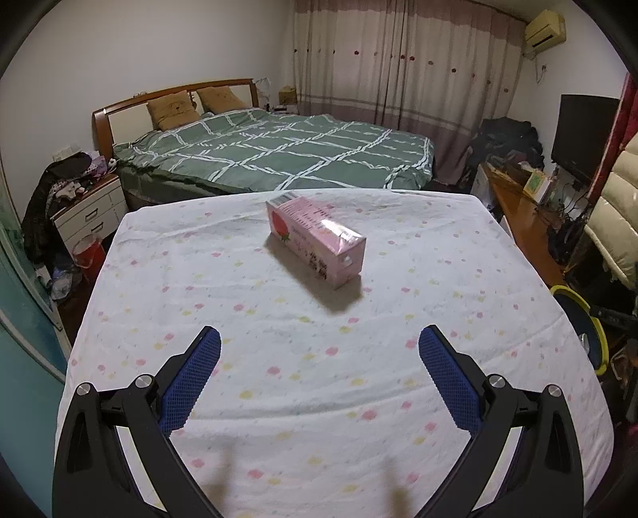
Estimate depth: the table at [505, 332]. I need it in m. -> Maybe 0.20 meters.
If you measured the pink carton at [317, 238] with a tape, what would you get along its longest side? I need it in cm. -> around 13 centimeters
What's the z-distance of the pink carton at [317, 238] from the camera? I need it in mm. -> That's 229 millimeters.
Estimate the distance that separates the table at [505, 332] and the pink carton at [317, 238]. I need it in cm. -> Just about 23 centimeters.
